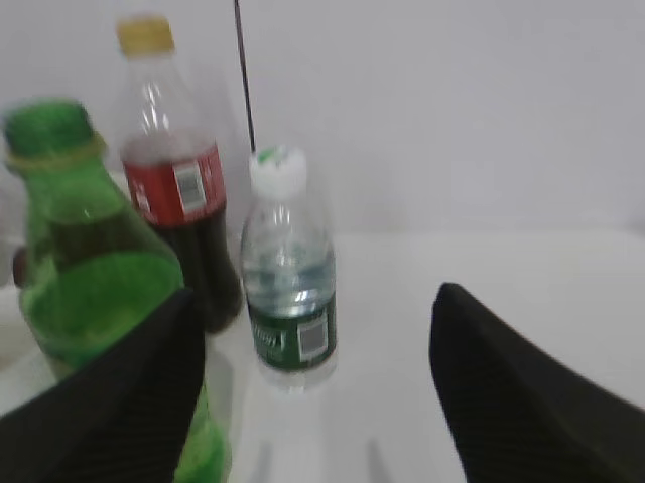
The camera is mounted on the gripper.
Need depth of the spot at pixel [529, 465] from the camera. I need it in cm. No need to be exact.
7 centimeters
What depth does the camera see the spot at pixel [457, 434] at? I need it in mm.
105 millimeters
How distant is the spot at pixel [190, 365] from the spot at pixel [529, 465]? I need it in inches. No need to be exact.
3 inches
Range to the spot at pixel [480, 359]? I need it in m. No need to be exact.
0.09 meters
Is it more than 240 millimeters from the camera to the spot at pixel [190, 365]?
no
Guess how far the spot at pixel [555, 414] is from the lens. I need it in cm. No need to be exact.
7 centimeters
